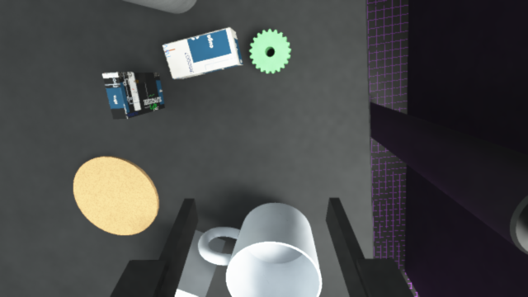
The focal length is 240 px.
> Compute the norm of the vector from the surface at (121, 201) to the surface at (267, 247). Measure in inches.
About 7.0 in.
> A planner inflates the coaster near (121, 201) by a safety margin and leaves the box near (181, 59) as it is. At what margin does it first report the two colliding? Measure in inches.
About 4.4 in.
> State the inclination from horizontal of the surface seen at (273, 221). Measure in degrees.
About 88 degrees.
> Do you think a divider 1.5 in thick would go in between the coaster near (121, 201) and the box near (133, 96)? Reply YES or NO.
YES.
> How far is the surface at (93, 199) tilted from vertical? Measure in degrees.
About 90 degrees.
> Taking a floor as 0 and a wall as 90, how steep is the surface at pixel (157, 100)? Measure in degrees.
About 90 degrees.
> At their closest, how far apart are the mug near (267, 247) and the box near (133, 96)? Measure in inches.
About 5.1 in.
